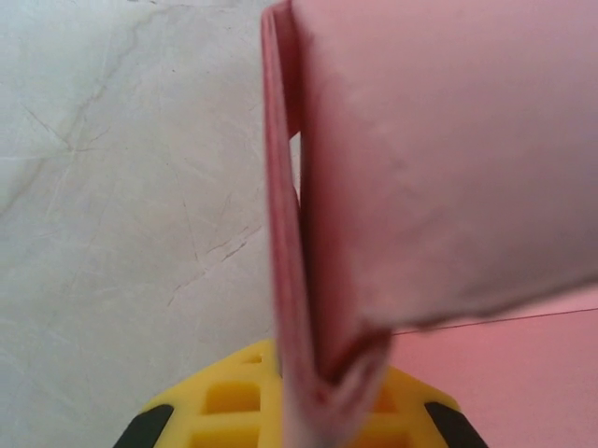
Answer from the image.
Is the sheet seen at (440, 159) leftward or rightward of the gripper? right
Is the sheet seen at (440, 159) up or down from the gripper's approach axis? up
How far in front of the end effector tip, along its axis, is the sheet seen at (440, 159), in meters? 0.031
